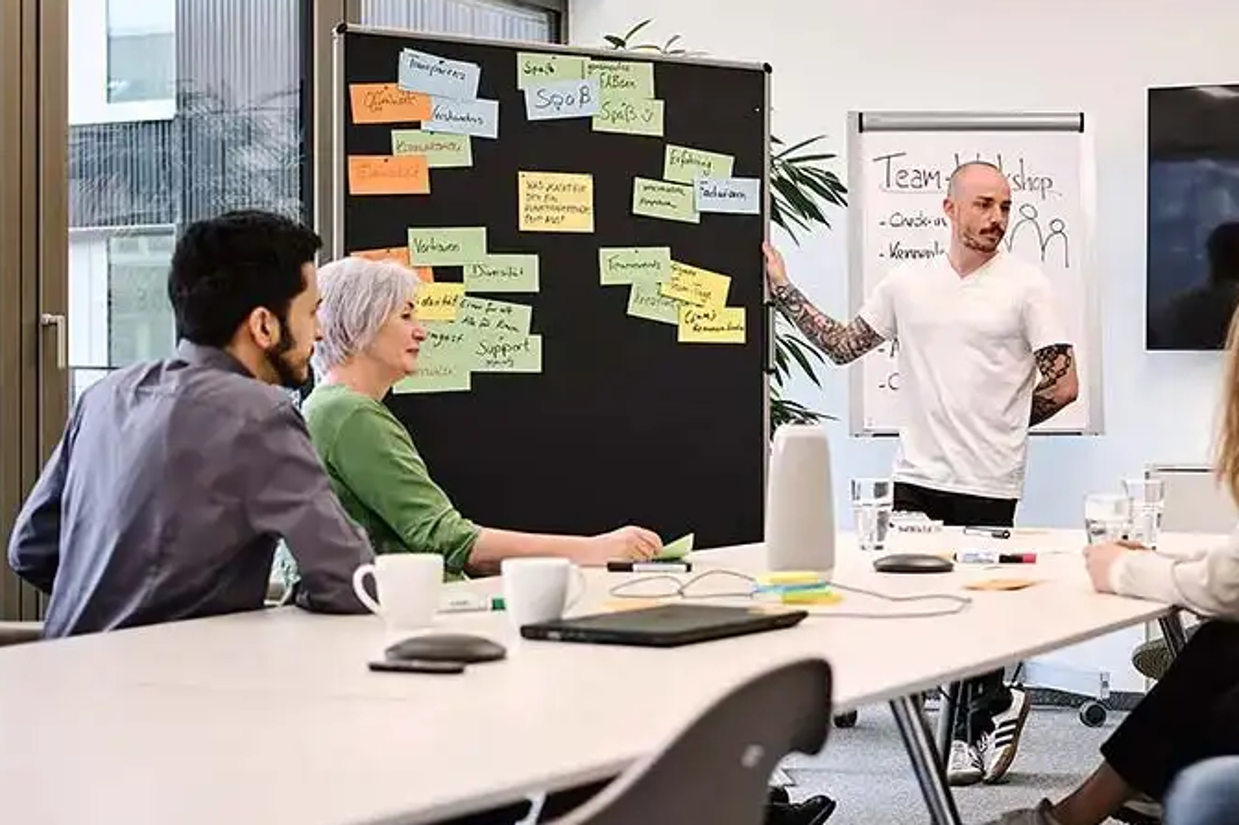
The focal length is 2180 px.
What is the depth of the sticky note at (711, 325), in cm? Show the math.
Edge pixels: (676, 325), (746, 325)
True size ≈ 15.5 cm
Apparent size = 746 - 676 = 70 px
Distance from the camera = focal length × true size / apparent size = 2180 × 15.5 / 70 = 482.7 cm
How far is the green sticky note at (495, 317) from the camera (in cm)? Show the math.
Edge pixels: (460, 309), (531, 321)
True size ≈ 14.9 cm
Apparent size = √((531 - 460)² + (321 - 309)²) = 72 px
Distance from the camera = focal length × true size / apparent size = 2180 × 14.9 / 72 = 451.1 cm
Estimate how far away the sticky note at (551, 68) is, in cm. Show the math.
Edge pixels: (517, 71), (585, 69)
True size ≈ 14.4 cm
Apparent size = √((585 - 517)² + (71 - 69)²) = 68 px
Distance from the camera = focal length × true size / apparent size = 2180 × 14.4 / 68 = 461.6 cm
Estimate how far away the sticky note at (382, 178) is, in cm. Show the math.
Edge pixels: (347, 176), (428, 176)
True size ≈ 16.5 cm
Apparent size = 428 - 347 = 81 px
Distance from the camera = focal length × true size / apparent size = 2180 × 16.5 / 81 = 444.1 cm
